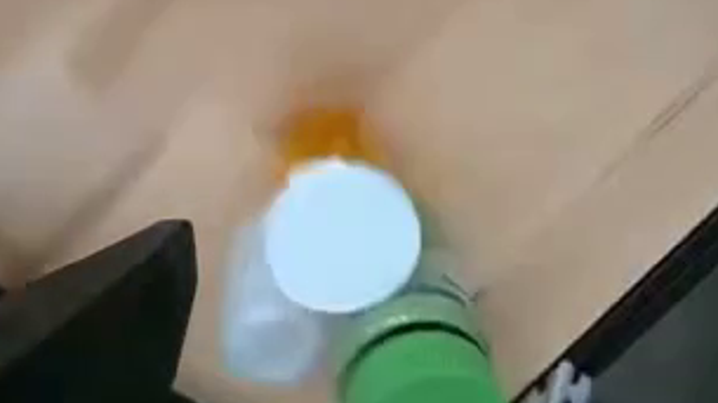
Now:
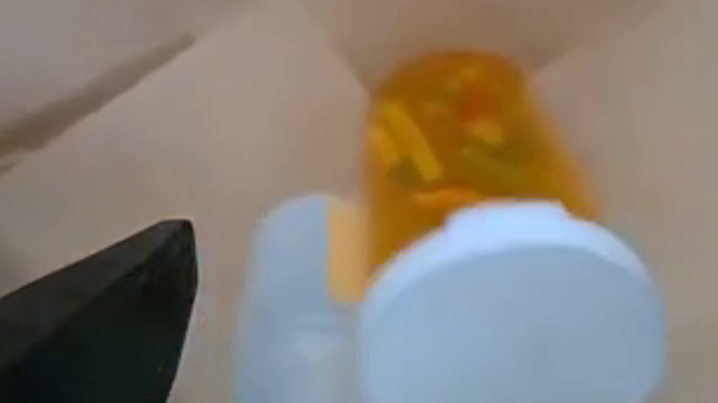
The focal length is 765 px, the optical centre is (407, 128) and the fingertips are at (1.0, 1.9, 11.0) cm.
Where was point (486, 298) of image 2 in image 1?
[317, 213]
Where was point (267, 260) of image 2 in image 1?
[237, 250]
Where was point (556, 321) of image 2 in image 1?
[358, 220]
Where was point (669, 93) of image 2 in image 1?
[450, 99]
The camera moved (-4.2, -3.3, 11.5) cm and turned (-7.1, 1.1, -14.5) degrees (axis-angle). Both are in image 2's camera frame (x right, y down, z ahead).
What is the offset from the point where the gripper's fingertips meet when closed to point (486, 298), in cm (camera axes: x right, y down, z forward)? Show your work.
Same point in image 1: (317, 213)
Lens distortion: small
Corrected for the turn = (317, 213) rotated by (7.1, -1.1, 14.5) degrees = (296, 92)
Shift in y = 92 - 298 = -206 px
Pixels from centre = 92 - 128 = -36 px
Depth = (focal length * move down - pixels from centre * move ahead) / shift = (765 * (-3.3) - (-36) * 11.5) / (-206) = (-2524.5 - (-414)) / (-206) = -2110.5 / (-206) = 10.2 cm
Right of the camera = (x - centre x) * depth / focal length = (486 - 407) * 10.2 / 765 = 1.1 cm
Down from the camera = (y - centre y) * depth / focal length = (298 - 128) * 10.2 / 765 = 2.3 cm
From the fingertips = (right, down, depth) - fingertips = (1.1, 2.3, 10.2) - (1.0, 1.9, 11.0) = (0.1, 0.4, -0.8) cm
Would closing now pinch that exact spot? yes
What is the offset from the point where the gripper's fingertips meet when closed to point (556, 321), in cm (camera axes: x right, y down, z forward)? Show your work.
Same point in image 1: (358, 220)
Lens distortion: small
Corrected for the turn = (358, 220) rotated by (7.1, -1.1, 14.5) degrees = (334, 109)
Shift in x = 334 - 556 = -222 px
Pixels from centre = 334 - 407 = -73 px
Depth = (focal length * move right - pixels from centre * move ahead) / shift = (765 * (-4.2) - (-73) * 11.5) / (-222) = (-3213 - (-839.5)) / (-222) = -2373.5 / (-222) = 10.7 cm
Right of the camera = (x - centre x) * depth / focal length = (556 - 407) * 10.7 / 765 = 2.1 cm
Down from the camera = (y - centre y) * depth / focal length = (321 - 128) * 10.7 / 765 = 2.7 cm
From the fingertips = (right, down, depth) - fingertips = (2.1, 2.7, 10.7) - (1.0, 1.9, 11.0) = (1.1, 0.8, -0.3) cm
Would closing now pinch that exact spot? yes
